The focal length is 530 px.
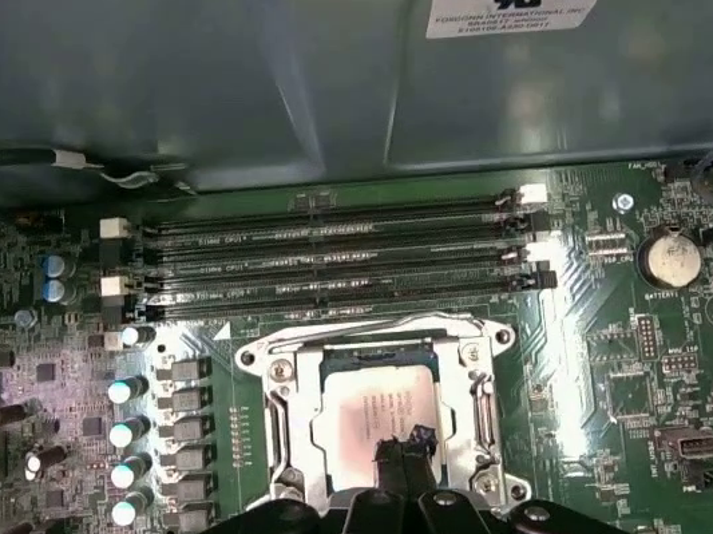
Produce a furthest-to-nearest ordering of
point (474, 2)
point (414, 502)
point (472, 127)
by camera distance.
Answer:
1. point (472, 127)
2. point (414, 502)
3. point (474, 2)

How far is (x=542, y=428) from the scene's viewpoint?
19.5 cm

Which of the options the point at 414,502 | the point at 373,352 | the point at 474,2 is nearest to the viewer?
the point at 474,2

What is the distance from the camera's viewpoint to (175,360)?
0.650ft

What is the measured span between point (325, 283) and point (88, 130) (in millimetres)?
93

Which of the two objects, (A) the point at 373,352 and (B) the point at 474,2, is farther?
(A) the point at 373,352

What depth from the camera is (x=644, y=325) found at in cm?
19.8

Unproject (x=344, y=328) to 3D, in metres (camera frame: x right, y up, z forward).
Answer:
(-0.004, -0.023, 0.197)

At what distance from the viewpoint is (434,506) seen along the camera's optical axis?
11.0 cm

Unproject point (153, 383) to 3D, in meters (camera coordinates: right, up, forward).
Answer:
(-0.075, -0.043, 0.199)

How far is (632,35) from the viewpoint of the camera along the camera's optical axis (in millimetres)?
107

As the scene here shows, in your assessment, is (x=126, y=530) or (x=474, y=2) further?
(x=126, y=530)

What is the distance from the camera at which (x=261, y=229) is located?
20.1cm

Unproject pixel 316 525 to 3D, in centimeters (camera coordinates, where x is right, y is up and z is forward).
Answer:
(-0.8, -5.0, 10.4)

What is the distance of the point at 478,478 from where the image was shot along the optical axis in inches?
7.41

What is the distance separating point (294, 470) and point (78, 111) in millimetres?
135

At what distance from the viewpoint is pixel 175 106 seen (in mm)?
132

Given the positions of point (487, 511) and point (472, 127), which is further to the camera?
point (472, 127)

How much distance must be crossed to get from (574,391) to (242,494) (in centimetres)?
12.8

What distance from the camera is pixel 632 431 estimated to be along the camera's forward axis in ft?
0.639

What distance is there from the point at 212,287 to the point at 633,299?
0.523 ft

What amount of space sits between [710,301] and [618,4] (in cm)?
14.9

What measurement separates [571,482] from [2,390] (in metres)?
0.214
